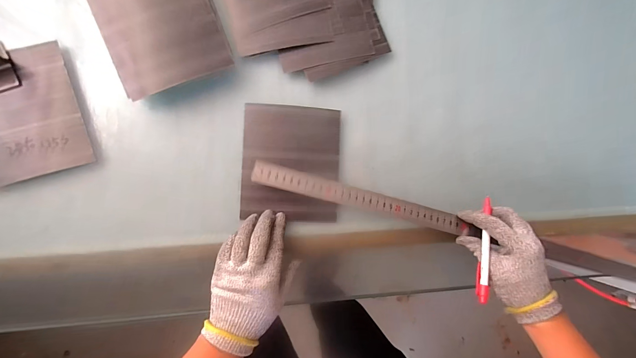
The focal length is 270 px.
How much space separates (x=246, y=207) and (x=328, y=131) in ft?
0.50

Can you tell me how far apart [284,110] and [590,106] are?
0.66m

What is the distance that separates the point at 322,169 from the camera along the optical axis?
1.231 ft

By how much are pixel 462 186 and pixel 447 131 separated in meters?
0.08

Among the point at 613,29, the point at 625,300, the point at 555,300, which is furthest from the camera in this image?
the point at 625,300

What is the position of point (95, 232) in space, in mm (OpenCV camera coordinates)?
(-285, 69, 345)

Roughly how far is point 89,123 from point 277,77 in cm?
24.5

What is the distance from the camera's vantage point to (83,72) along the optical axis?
0.34 meters

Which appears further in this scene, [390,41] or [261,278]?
[390,41]

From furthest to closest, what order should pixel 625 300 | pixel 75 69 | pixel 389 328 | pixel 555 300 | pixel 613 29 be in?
pixel 389 328 → pixel 625 300 → pixel 613 29 → pixel 75 69 → pixel 555 300

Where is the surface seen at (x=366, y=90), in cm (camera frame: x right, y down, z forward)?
(6.9, -12.6, 38.5)

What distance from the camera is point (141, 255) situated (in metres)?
0.36

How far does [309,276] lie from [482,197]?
0.88 meters

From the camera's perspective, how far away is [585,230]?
0.82 metres

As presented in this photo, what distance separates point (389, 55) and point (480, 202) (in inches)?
9.72

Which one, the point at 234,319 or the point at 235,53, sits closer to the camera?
the point at 234,319

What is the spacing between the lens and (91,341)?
3.281 feet

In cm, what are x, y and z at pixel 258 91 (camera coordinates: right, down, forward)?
(-8.4, -12.2, 37.7)

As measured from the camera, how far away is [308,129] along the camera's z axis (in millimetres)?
372

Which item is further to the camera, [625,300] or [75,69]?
[625,300]

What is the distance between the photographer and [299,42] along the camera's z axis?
0.37 meters

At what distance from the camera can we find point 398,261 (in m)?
1.07

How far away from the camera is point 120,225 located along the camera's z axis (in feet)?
1.15
